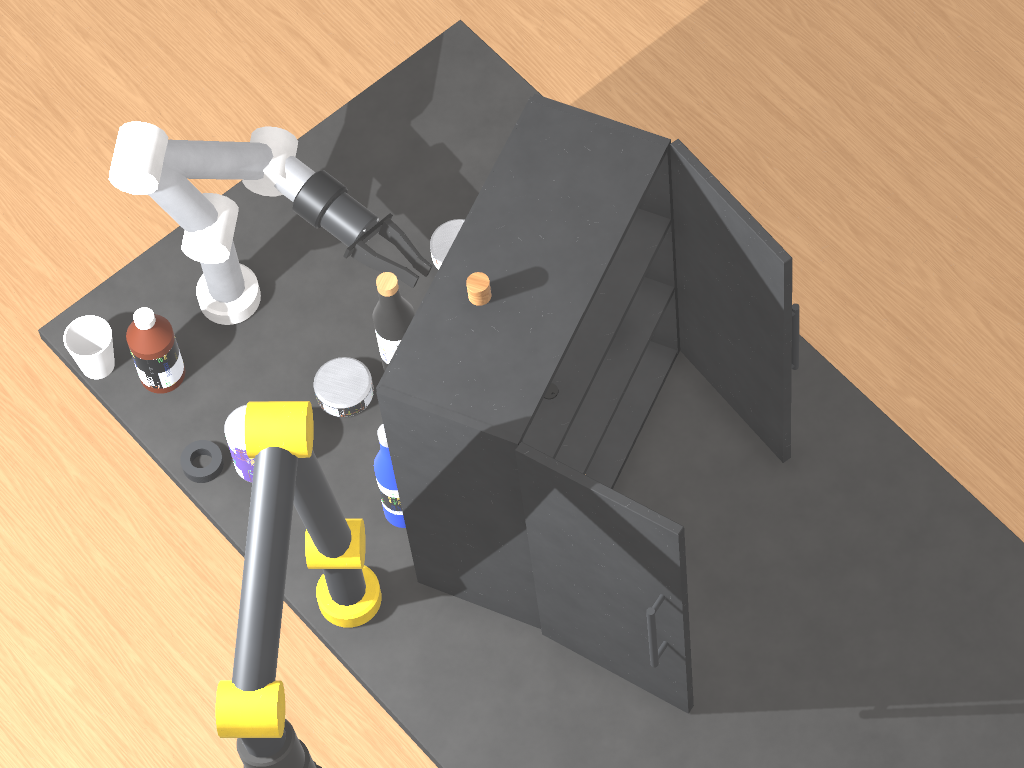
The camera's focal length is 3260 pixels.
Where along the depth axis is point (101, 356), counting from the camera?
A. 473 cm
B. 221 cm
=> A
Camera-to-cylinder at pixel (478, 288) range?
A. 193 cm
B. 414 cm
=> B
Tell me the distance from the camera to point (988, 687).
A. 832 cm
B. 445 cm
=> B
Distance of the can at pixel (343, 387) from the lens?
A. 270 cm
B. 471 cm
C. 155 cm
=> B
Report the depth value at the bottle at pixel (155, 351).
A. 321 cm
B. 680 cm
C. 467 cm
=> C
